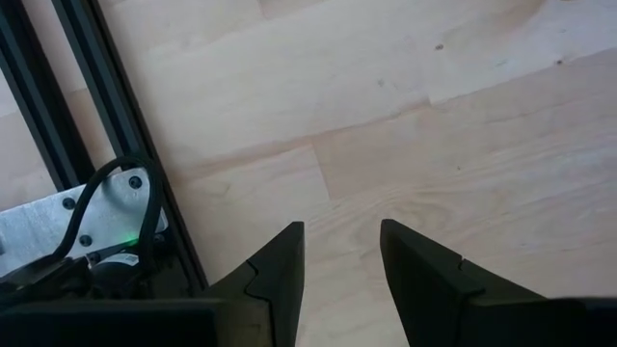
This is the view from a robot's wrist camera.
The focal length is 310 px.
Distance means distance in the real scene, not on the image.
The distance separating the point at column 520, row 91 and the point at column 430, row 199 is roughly 0.100 m.
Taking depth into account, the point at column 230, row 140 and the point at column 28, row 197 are 0.181 m apart.
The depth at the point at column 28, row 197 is 0.259 m.
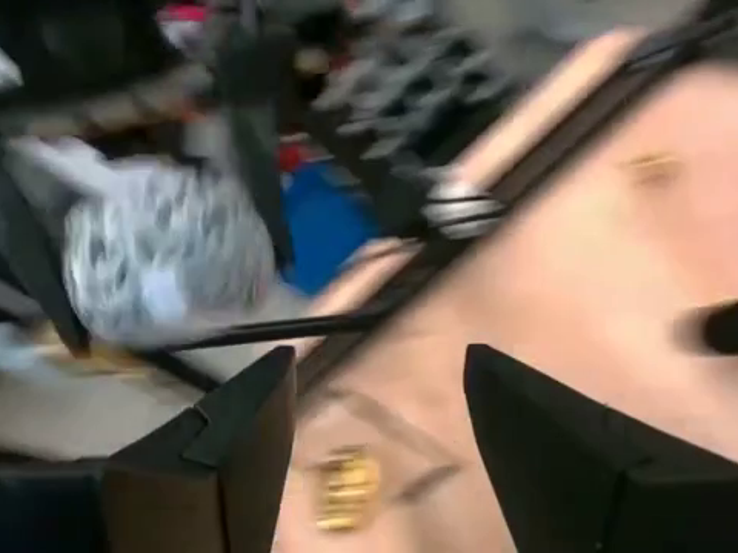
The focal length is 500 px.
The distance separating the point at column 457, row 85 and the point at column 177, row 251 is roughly 2.286 m.
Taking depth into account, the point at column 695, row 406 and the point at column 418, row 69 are 1.993 m apart.
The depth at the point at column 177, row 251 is 0.131 m.
